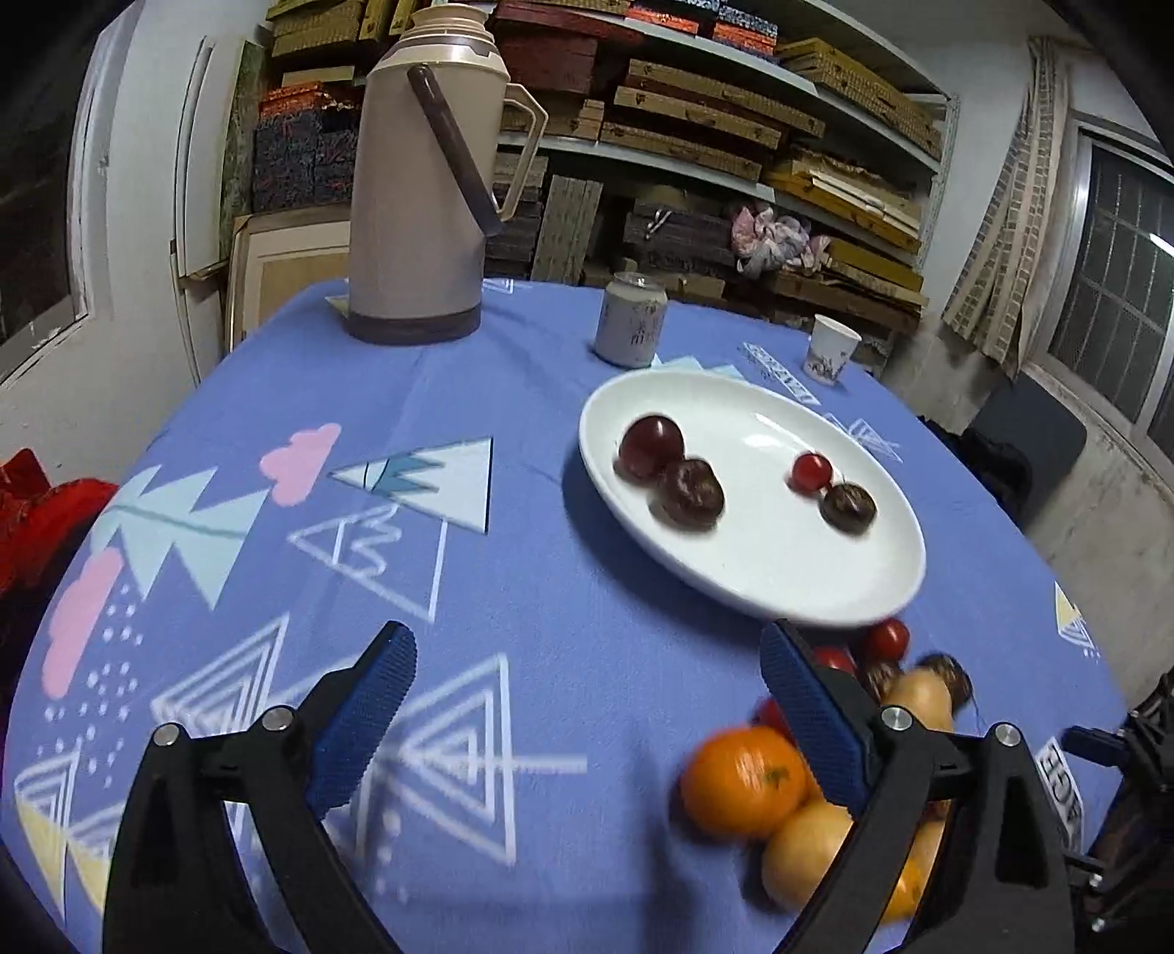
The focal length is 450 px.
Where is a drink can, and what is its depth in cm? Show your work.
Position in the image: (629, 329)
Opposite edges: (600, 313), (662, 328)
Span in pixels = sqrt((662 - 600)**2 + (328 - 313)**2) = 64 px
Physical span ~ 6.3 cm
Distance = focal length * physical span / span in pixels = 450 * 6.3 / 64 = 44.3 cm
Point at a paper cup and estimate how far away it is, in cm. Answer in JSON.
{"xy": [830, 358], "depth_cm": 53.0}
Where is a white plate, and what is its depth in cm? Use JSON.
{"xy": [771, 580], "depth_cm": 24.0}
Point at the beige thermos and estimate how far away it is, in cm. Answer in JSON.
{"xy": [423, 184], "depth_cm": 31.6}
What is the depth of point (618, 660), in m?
0.194
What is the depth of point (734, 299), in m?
1.409
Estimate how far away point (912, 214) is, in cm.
113.0
